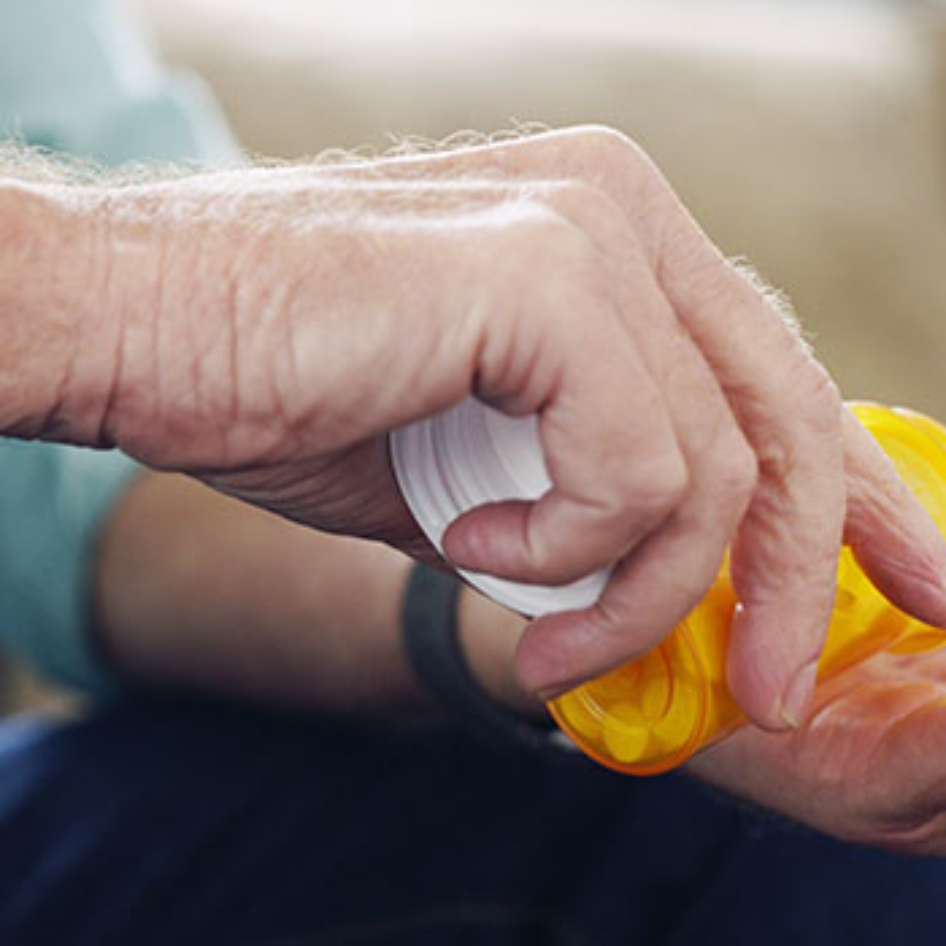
Figure out the depth difference between pixel 317,604 and the closer white bottle cap near 474,479
Measure in cm.
Answer:
15.5 centimetres
Using depth, how far is the orange pill bottle near 858,631 from pixel 733,304? Measure in cm.
Answer:
8.5 centimetres
What depth would a depth sensor at the camera report for pixel 698,463? Measure in cm.
Answer:
42.0 centimetres
Please tell me the depth of pixel 163,433 as seen from the camera. Measure in cm.
Answer:
42.4 centimetres
Tell me the distance between the camera and the orange pill bottle. Measure in cm.
Answer:
49.4 centimetres
